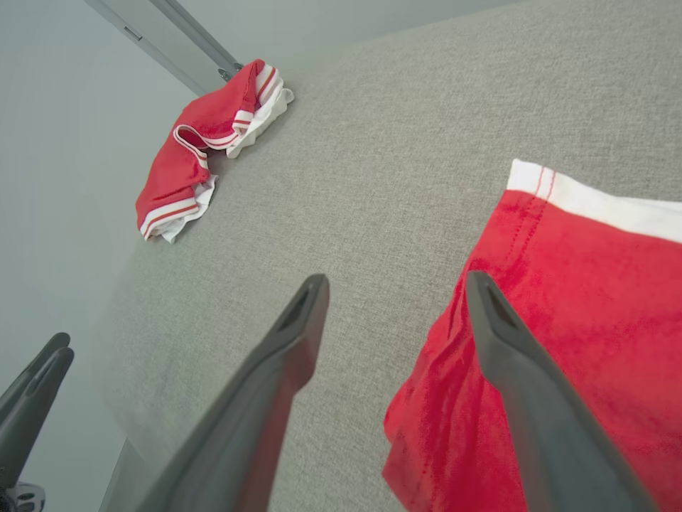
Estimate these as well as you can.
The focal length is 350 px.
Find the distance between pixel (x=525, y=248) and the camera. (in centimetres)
I'd say 16 cm.
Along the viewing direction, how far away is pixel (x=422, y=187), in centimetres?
Roughly 22 cm.
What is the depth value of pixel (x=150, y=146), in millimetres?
Looks like 807 mm.
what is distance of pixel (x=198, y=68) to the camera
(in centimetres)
Around 86 cm.
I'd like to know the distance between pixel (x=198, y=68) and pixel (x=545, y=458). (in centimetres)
Estimated: 100 cm.
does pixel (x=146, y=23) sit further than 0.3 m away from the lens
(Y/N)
Y
